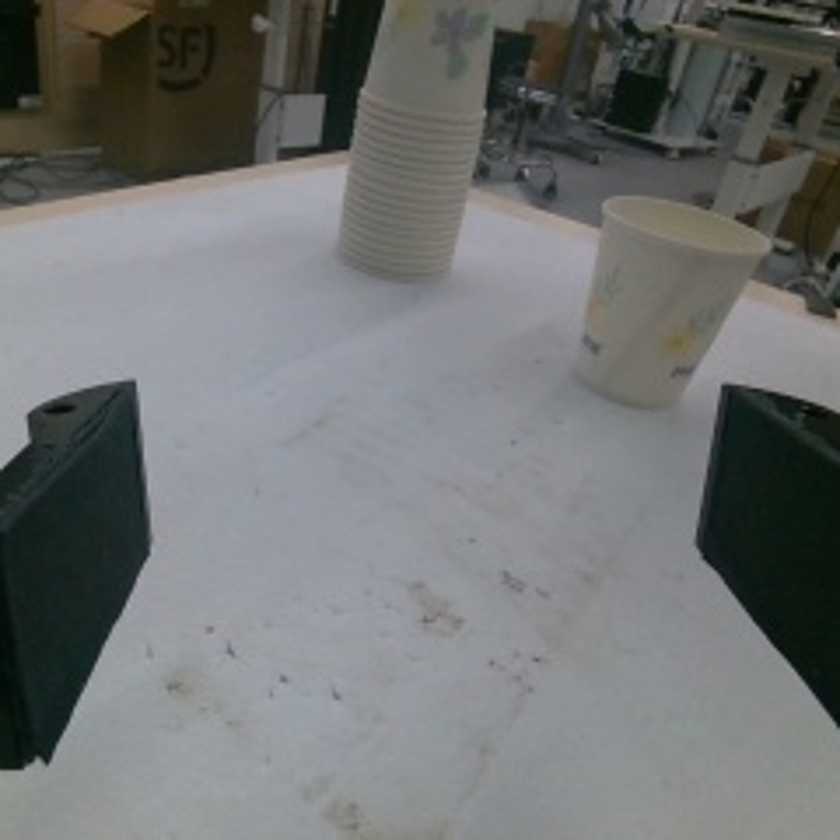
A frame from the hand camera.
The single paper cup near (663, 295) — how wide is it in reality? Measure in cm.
5.9 cm
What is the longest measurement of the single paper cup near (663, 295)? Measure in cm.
9.9 cm
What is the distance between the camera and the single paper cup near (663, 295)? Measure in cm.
32.3 cm
